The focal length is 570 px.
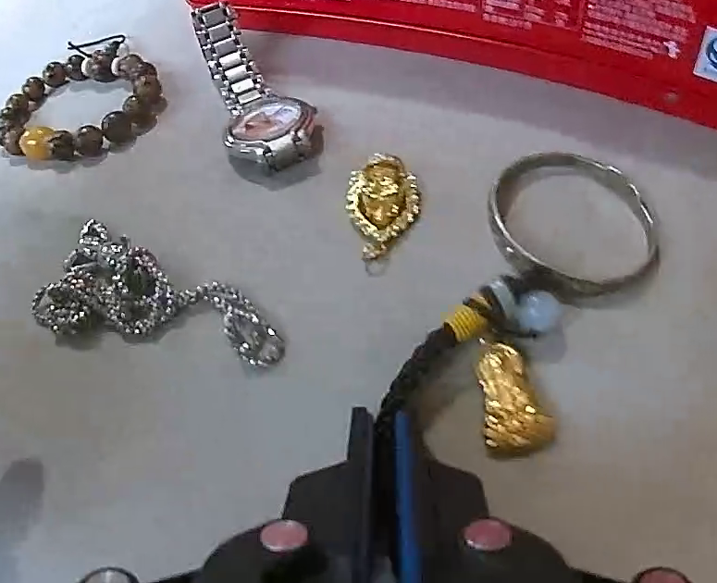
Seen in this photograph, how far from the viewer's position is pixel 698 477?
0.109 metres

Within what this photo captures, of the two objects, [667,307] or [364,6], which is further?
[364,6]

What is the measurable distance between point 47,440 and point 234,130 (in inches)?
4.43

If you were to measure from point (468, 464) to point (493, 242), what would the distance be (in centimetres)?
6.2

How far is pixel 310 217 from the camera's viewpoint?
0.163 m

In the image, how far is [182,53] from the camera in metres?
0.223

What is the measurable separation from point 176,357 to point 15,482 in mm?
58

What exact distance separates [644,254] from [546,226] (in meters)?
0.029

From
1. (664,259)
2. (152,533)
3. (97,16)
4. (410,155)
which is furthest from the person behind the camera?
(97,16)

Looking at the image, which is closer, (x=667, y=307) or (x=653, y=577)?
(x=653, y=577)

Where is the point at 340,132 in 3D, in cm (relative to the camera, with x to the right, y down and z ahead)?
(-0.6, -5.2, 18.2)

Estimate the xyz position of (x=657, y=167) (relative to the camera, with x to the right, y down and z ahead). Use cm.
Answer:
(9.5, -4.0, 16.1)

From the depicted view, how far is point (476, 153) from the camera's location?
0.171 m

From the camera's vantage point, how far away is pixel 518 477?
0.381ft

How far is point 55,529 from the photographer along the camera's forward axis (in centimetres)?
11.8

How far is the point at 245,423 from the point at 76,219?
9.8 centimetres

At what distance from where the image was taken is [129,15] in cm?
25.3

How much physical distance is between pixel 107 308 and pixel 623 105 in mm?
182

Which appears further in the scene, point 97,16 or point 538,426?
point 97,16

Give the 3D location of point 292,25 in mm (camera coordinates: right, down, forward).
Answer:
(-28, -111, 218)

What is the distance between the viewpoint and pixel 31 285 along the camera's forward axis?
161 mm

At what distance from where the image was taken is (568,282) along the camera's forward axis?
0.138 meters

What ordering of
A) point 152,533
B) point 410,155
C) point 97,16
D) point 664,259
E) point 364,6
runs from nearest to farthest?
point 152,533, point 664,259, point 410,155, point 364,6, point 97,16
